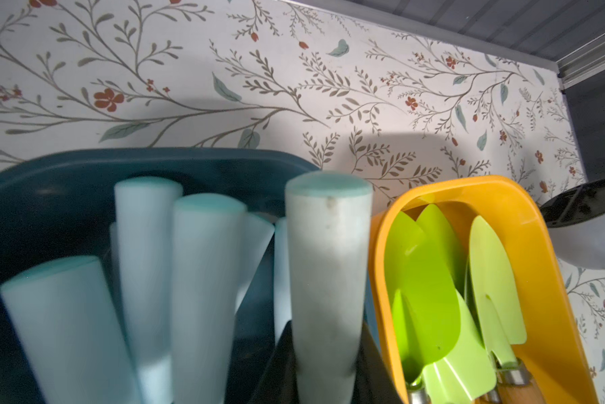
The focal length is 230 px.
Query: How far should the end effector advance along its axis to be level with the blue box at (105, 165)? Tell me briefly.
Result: Around 0.028 metres forward.
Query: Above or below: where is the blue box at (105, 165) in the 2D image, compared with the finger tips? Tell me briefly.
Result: In the 2D image, the blue box at (105, 165) is above the finger tips.
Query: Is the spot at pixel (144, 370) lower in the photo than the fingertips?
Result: Yes.
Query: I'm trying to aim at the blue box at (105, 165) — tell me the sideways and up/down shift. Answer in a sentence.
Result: You'd go 0.090 metres to the left and 0.058 metres up.
